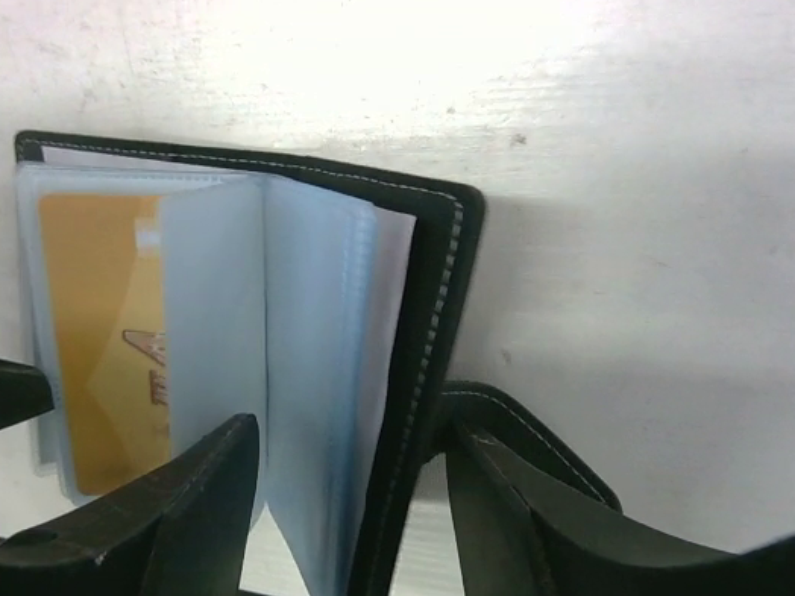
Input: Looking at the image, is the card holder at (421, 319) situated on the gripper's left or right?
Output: right
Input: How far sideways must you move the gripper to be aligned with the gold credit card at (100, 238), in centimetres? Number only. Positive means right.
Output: -6.1
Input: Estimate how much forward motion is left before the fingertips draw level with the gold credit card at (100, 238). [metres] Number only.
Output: 0.033
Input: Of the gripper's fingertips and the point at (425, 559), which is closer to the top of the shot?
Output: the gripper's fingertips
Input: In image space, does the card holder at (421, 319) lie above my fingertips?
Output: yes
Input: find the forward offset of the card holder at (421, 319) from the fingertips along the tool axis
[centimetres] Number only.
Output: 0.6
